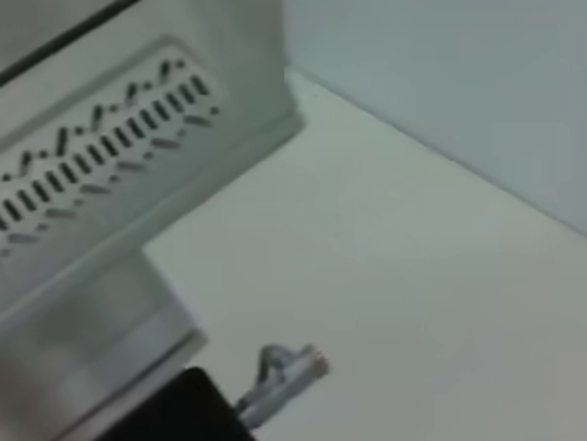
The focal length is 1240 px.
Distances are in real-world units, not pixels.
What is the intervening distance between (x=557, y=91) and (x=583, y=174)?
1.78 inches

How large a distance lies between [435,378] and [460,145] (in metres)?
0.216

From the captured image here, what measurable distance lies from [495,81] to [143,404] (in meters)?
0.433

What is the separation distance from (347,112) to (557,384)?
31.1 cm

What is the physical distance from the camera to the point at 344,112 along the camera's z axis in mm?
814

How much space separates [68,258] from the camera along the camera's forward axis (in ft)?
0.887

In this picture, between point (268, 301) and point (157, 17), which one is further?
point (268, 301)

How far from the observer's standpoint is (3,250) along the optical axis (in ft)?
0.874

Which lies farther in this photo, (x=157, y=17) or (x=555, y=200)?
(x=555, y=200)

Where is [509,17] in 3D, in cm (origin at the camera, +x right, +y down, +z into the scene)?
(11.6, -10.9, 66.3)

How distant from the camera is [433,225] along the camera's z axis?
677 mm

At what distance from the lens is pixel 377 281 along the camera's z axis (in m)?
0.630

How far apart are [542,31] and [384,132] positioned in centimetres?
16.4

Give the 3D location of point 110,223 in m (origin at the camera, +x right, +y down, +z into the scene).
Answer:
(-0.040, 0.001, 0.272)

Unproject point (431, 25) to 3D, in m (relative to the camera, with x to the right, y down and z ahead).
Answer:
(0.081, -0.115, 0.728)

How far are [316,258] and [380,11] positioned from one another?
0.650 ft

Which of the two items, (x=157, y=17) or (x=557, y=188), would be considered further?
(x=557, y=188)

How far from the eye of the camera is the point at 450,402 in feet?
1.770

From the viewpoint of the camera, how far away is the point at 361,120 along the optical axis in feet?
2.624

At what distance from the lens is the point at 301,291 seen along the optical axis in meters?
0.622

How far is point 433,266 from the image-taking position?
64.0cm
